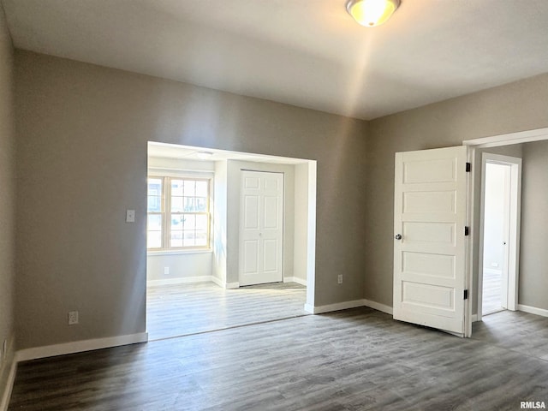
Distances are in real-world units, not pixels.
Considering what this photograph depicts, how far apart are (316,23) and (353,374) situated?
2740 millimetres

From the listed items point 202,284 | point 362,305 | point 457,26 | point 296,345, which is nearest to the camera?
point 457,26

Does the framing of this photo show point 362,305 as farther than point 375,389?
Yes

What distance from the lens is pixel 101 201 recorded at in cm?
332

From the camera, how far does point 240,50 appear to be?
2.93m

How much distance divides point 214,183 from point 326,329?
146 inches

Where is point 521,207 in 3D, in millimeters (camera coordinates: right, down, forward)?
(3518, 30, 5000)

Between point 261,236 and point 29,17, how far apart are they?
15.6 feet

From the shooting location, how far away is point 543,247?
4785 millimetres

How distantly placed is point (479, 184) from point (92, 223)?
4501 mm

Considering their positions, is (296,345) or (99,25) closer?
(99,25)

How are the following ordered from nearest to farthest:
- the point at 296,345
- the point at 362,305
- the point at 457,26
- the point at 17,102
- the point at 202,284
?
the point at 457,26 → the point at 17,102 → the point at 296,345 → the point at 362,305 → the point at 202,284

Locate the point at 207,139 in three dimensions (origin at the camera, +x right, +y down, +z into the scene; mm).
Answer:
(-727, -727, 3846)

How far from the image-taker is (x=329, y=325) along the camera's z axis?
4168 mm

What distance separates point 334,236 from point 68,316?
3.21 meters

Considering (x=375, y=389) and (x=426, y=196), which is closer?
(x=375, y=389)

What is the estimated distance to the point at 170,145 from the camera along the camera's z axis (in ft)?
12.2

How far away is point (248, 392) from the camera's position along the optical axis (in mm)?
2586

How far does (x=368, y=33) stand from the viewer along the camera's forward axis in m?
2.60

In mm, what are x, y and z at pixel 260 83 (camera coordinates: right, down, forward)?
(-139, -1281, 3686)

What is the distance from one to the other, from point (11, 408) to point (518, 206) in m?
5.98

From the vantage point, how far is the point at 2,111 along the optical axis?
234 cm

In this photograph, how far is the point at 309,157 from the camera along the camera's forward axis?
461 cm
